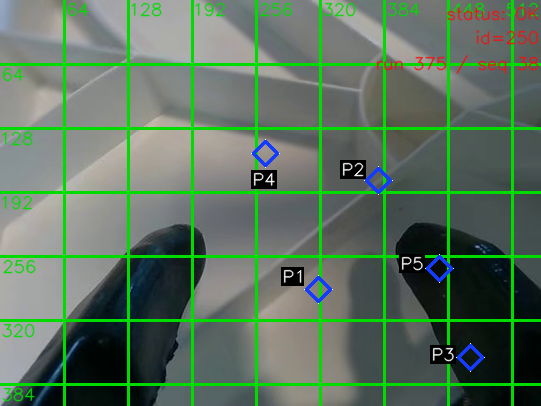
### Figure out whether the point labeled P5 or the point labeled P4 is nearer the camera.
point labeled P5

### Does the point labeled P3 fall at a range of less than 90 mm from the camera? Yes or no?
yes

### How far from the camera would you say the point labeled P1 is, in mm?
116

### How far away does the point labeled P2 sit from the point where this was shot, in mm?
114

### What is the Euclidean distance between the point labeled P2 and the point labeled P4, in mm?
57

